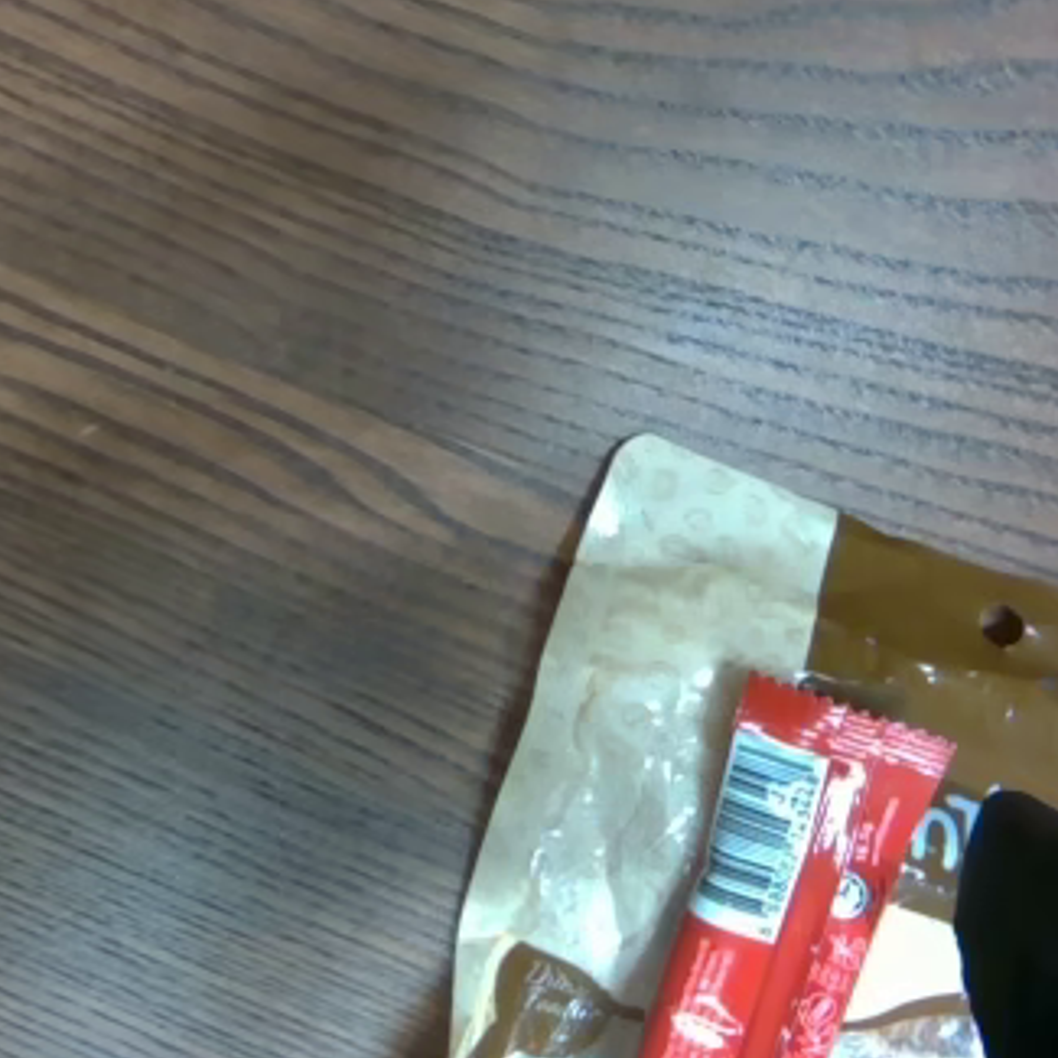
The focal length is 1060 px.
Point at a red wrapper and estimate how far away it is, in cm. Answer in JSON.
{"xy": [835, 769], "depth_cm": 17.2}
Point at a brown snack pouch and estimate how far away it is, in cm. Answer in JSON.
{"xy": [734, 584], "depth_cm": 19.3}
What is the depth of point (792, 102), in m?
0.191
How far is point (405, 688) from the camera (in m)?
0.207
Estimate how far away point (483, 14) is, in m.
0.192
